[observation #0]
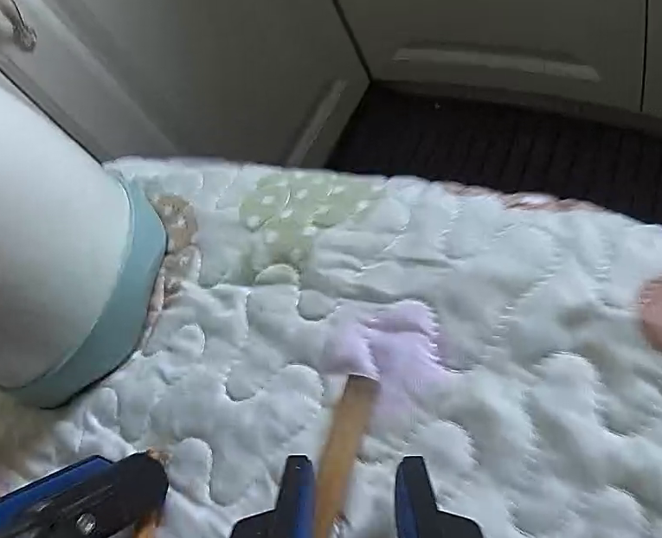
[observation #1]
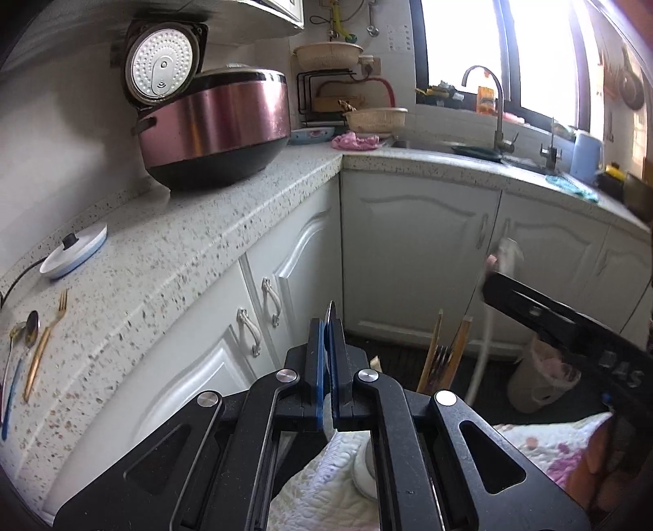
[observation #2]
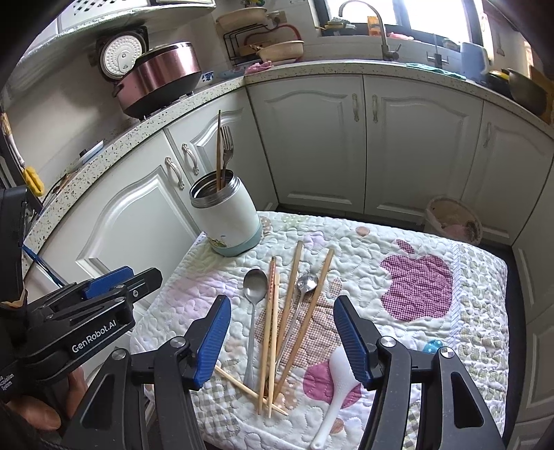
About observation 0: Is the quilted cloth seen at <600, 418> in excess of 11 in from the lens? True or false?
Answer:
False.
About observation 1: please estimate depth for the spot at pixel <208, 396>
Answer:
Roughly 2.6 in.
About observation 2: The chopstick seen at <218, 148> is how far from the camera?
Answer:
Roughly 12.8 in.
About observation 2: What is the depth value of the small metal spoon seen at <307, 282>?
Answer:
Roughly 12.3 in.
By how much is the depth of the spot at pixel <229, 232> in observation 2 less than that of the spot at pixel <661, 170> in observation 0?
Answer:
13.5 in.
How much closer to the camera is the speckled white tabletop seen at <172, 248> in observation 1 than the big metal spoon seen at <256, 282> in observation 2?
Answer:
3.0 in.
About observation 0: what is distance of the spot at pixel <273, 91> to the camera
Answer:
Roughly 28.1 in.
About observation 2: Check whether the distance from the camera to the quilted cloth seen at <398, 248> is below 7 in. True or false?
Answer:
False.
